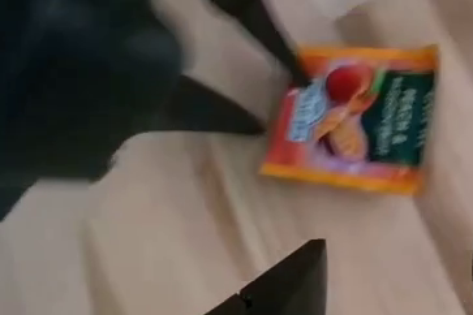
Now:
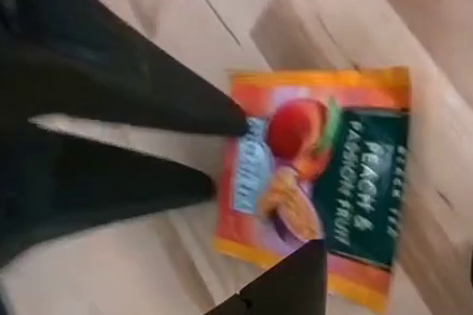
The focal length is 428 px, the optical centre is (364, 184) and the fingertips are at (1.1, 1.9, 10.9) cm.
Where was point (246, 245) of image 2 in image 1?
[296, 165]
